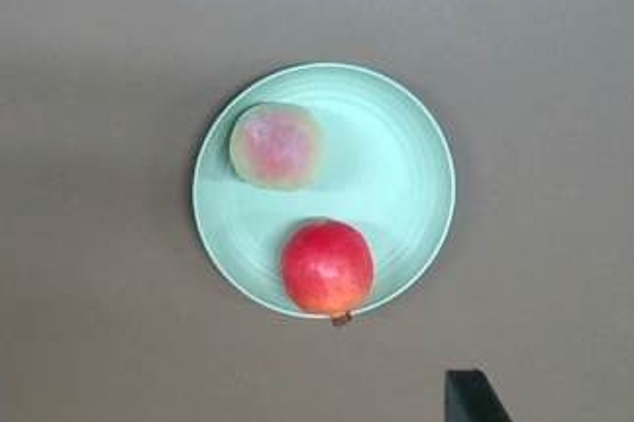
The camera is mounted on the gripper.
How much is the width of the pomegranate at pixel column 326, row 262?
[A] 3.0 in
[B] 2.0 in
Answer: A
